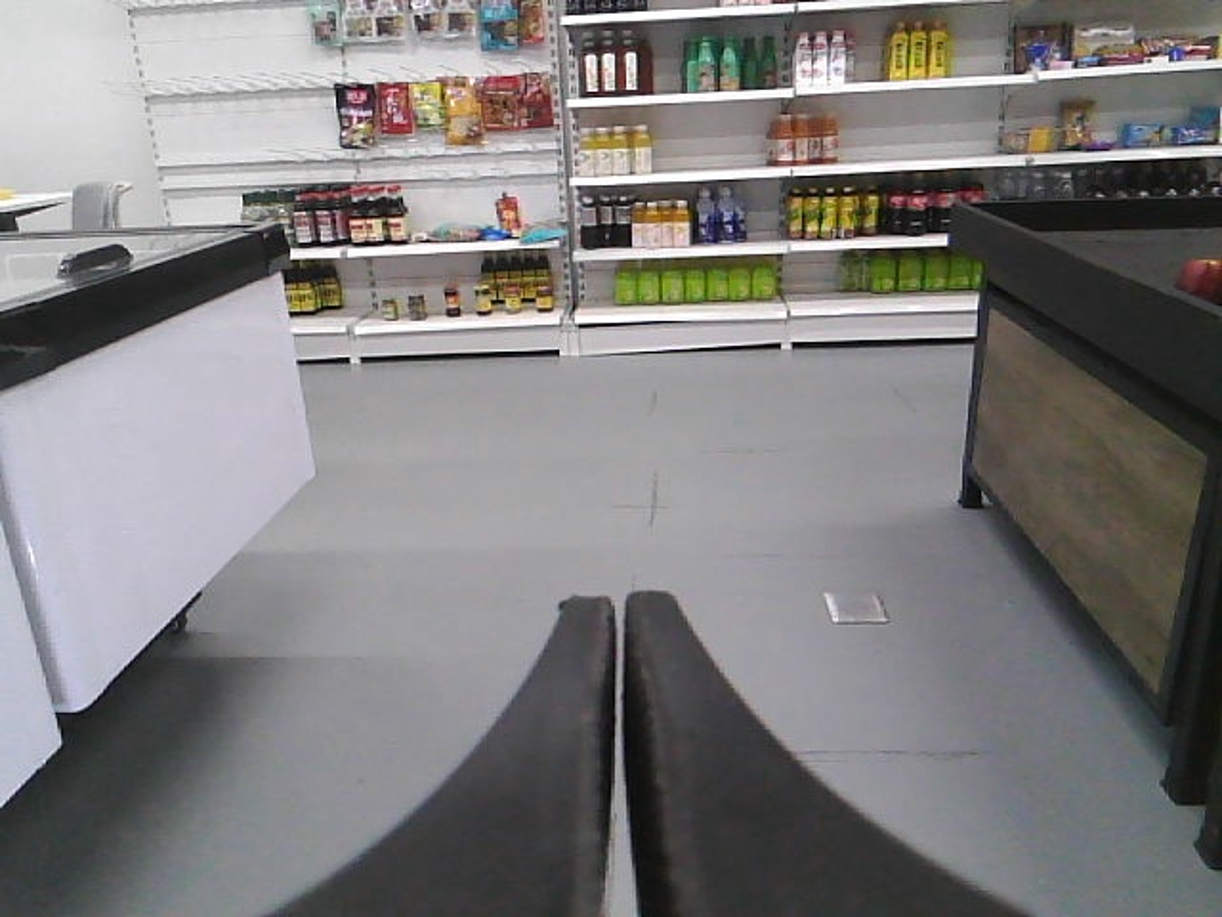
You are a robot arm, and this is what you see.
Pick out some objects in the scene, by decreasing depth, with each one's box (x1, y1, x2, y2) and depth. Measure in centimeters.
green bottle: [615, 267, 638, 306]; 408.2 cm
red snack bag: [376, 82, 414, 136]; 407.2 cm
red snack bag: [521, 73, 554, 130]; 405.7 cm
red snack bag: [481, 75, 523, 132]; 403.9 cm
green bottle: [869, 252, 897, 294]; 403.0 cm
green bottle: [895, 250, 922, 292]; 402.4 cm
green bottle: [760, 36, 779, 90]; 389.3 cm
green bottle: [741, 36, 762, 90]; 387.9 cm
green bottle: [718, 38, 743, 92]; 373.4 cm
yellow bottle: [884, 21, 909, 80]; 369.6 cm
yellow bottle: [907, 21, 930, 80]; 368.9 cm
yellow bottle: [928, 21, 953, 78]; 368.4 cm
white checkout counter: [0, 227, 313, 799]; 138.4 cm

